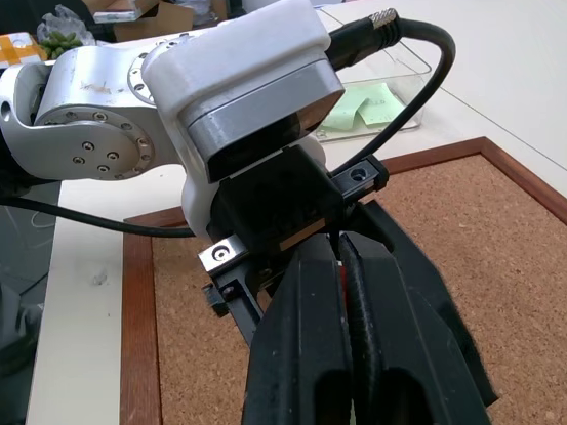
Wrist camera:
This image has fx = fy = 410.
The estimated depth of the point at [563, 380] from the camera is 7 inches.
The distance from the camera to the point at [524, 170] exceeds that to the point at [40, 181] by 3 inches.
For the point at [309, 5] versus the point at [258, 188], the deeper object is the point at [258, 188].
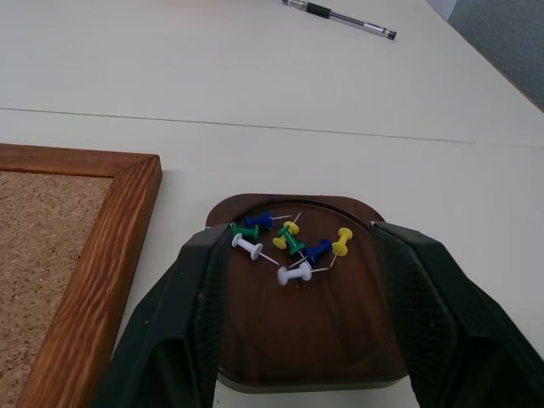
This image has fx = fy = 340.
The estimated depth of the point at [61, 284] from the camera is 5 inches.
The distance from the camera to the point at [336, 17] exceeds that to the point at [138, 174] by 9 inches.
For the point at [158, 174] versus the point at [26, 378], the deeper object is the point at [158, 174].
